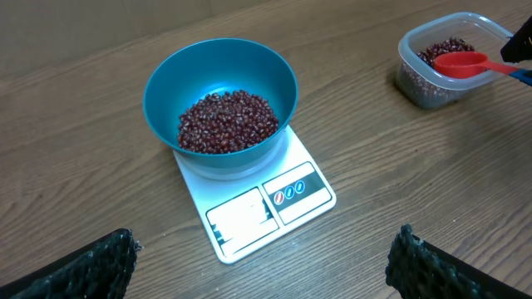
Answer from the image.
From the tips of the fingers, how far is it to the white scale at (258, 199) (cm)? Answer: 22.2
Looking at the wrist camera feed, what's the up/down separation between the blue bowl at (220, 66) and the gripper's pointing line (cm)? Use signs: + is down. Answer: -1.5
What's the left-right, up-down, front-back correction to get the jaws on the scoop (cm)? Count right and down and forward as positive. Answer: +28.5, -1.1, +34.1
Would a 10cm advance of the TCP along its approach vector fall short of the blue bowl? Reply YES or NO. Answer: YES
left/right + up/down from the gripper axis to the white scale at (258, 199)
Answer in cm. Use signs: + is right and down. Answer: -1.0, +11.9
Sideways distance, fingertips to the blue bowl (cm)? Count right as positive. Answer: -6.2
